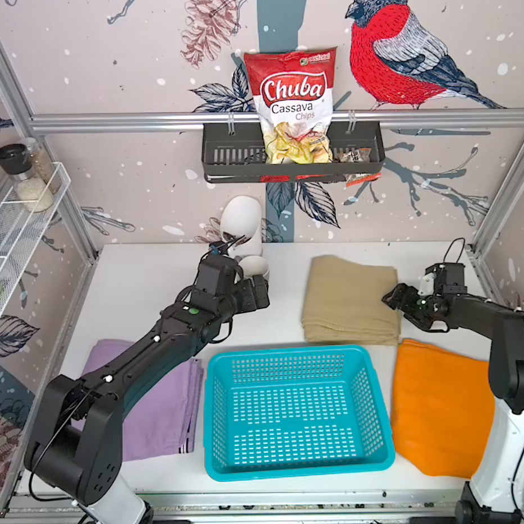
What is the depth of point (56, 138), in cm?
99.0
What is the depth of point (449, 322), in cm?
79.8
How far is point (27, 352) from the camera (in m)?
0.96
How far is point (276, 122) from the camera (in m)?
0.85
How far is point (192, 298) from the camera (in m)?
0.69
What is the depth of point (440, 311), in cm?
81.2
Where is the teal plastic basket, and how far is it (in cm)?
(266, 419), 90.4 cm
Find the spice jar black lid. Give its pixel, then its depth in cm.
(14, 158), 80.1 cm
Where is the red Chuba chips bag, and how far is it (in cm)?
(292, 90), 81.4 cm
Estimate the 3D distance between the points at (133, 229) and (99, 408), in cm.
86.1
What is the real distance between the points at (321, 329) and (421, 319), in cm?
23.7
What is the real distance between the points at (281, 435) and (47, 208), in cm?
70.0
